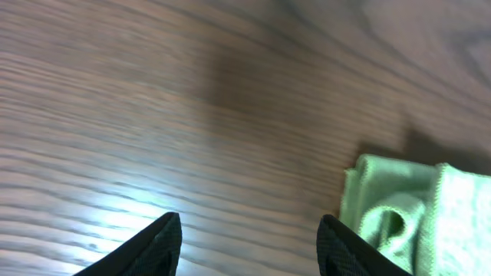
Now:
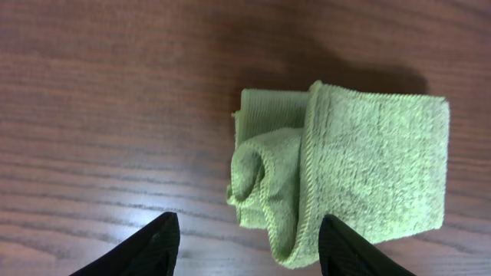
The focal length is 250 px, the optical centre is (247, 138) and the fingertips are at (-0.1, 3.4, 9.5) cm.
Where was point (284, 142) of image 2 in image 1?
[415, 206]
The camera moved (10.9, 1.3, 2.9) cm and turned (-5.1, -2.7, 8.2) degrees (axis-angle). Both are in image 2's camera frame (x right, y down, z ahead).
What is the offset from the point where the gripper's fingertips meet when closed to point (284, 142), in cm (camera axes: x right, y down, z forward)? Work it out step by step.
Match in image 1: (415, 206)
Lens distortion: small
Without the rotation = (415, 206) rotated by (5.1, 2.7, -8.2) degrees = (436, 159)
Disparity in x = 436 - 284 = 152 px
Pixels from centre = 436 - 247 = 189 px
Depth = (focal length * move right - pixels from centre * move ahead) / disparity = (250 * 10.9 - 189 * 2.9) / 152 = (2725 - 548.1) / 152 = 2176.9 / 152 = 14.3 cm
Right of the camera = (x - centre x) * depth / focal length = (284 - 247) * 14.3 / 250 = 2.1 cm
Down from the camera = (y - centre y) * depth / focal length = (142 - 138) * 14.3 / 250 = 0.2 cm
From the fingertips = (right, down, depth) - fingertips = (2.1, 0.2, 14.3) - (-0.1, 3.4, 9.5) = (2.2, -3.2, 4.8) cm
Between the fingers? no
